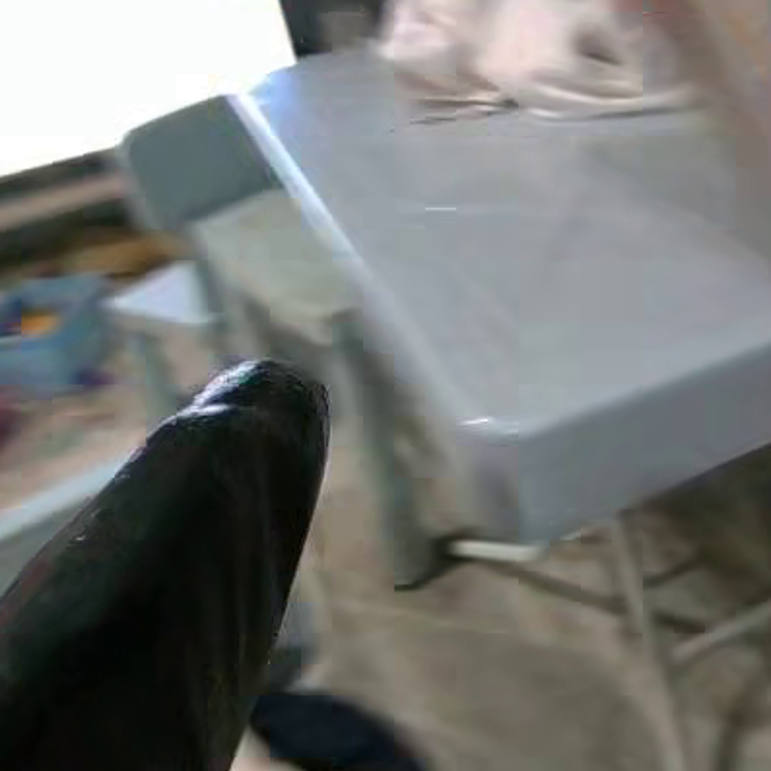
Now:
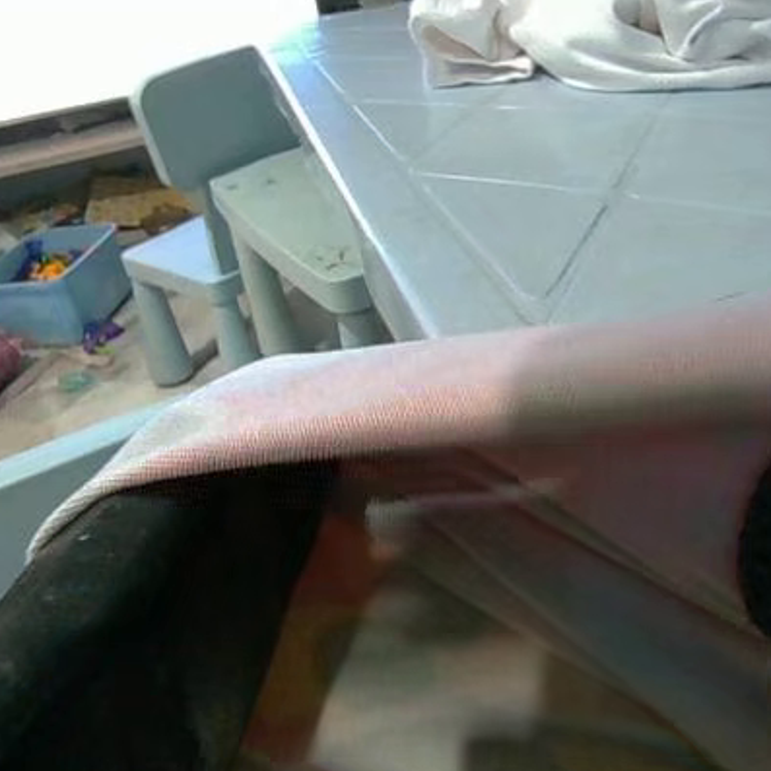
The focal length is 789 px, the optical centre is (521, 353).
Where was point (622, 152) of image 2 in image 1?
[584, 174]
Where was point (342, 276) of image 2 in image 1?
[331, 309]
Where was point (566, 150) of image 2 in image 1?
[533, 175]
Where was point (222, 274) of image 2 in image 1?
[209, 315]
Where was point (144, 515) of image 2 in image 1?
on the gripper
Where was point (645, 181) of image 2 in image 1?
[607, 199]
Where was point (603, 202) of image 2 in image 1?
[569, 221]
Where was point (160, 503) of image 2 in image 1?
on the gripper
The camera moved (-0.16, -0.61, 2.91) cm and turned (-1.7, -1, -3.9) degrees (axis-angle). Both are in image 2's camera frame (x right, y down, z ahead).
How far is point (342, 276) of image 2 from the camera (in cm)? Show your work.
Match in image 1: (331, 309)
Lens distortion: small
With the camera's turn undone = (331, 309) rotated by (1.7, 1, 3.9) degrees = (349, 273)
Disparity in x = 349 - 342 = 7 px, too small to triangulate
Depth: about 86.7 cm
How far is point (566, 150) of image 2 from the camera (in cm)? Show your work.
Match in image 1: (533, 175)
Lens distortion: small
With the camera's turn undone = (533, 175) rotated by (1.7, 1, 3.9) degrees = (560, 152)
Disparity in x = 560 - 566 = -6 px, too small to triangulate
Depth: about 38.8 cm
